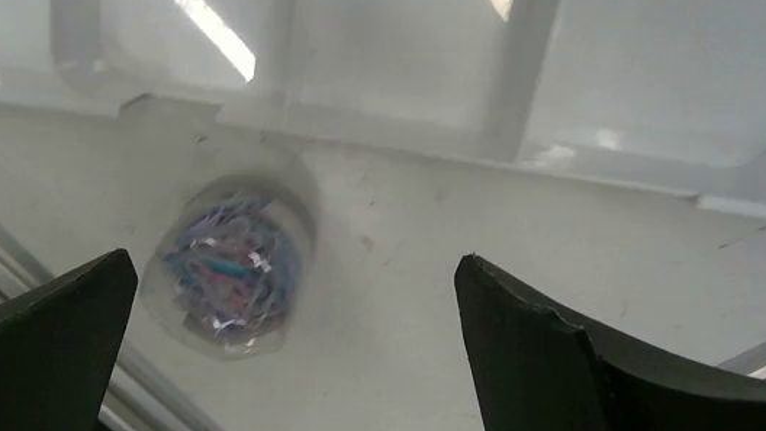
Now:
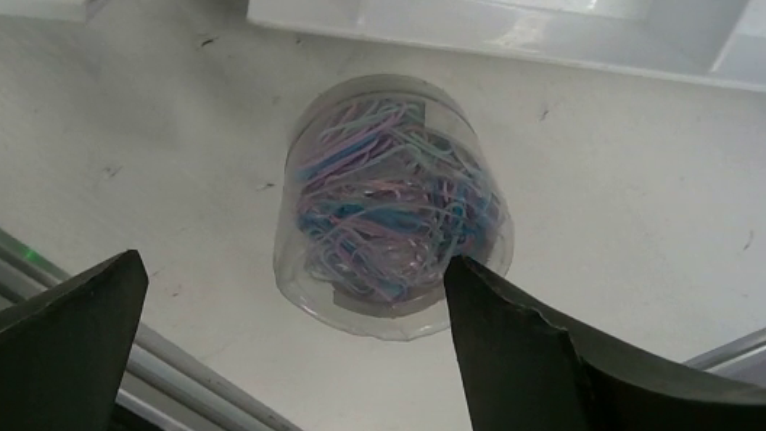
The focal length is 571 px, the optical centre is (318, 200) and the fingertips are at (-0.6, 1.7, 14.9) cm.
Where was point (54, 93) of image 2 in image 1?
[99, 171]
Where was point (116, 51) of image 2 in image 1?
[143, 144]
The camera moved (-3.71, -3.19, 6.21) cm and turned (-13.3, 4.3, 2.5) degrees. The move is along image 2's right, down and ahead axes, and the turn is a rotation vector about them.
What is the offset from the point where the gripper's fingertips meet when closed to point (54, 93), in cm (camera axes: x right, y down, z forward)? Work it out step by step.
Same point in image 1: (99, 171)
Lens distortion: small
Corrected for the turn = (99, 171) rotated by (13.3, -4.3, -2.5) degrees = (34, 42)
Parallax in y = 42 - 93 = -51 px
Pixels from centre = 42 - 200 = -158 px
Depth = (focal length × move down - pixels from centre × move ahead) / parallax = (571 × (-3.19) - (-158) × 6.21) / (-51) = (-1821.49 - (-981.18)) / (-51) = -840.31 / (-51) = 16.5 cm
Right of the camera = (x - centre x) × depth / focal length = (54 - 318) × 16.5 / 571 = -7.6 cm
Down from the camera = (y - centre y) × depth / focal length = (93 - 200) × 16.5 / 571 = -3.1 cm
Offset = (right, down, depth) - fingertips = (-7.6, -3.1, 16.5) - (-0.6, 1.7, 14.9) = (-7.0, -4.8, 1.6) cm
Between the fingers? no
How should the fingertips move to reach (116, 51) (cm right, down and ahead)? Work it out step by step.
Same point in image 1: (143, 144)
Lens distortion: small
Corrected for the turn = (143, 144) rotated by (13.3, -4.3, -2.5) degrees = (79, 10)
Parallax in y = 10 - 51 = -41 px
Pixels from centre = 10 - 200 = -190 px
Depth = (focal length × move down - pixels from centre × move ahead) / parallax = (571 × (-3.19) - (-190) × 6.21) / (-41) = (-1821.49 - (-1179.9)) / (-41) = -641.59 / (-41) = 15.6 cm
Right of the camera = (x - centre x) × depth / focal length = (116 - 318) × 15.6 / 571 = -5.5 cm
Down from the camera = (y - centre y) × depth / focal length = (51 - 200) × 15.6 / 571 = -4.1 cm
Offset = (right, down, depth) - fingertips = (-5.5, -4.1, 15.6) - (-0.6, 1.7, 14.9) = (-4.9, -5.8, 0.7) cm
Between the fingers? no
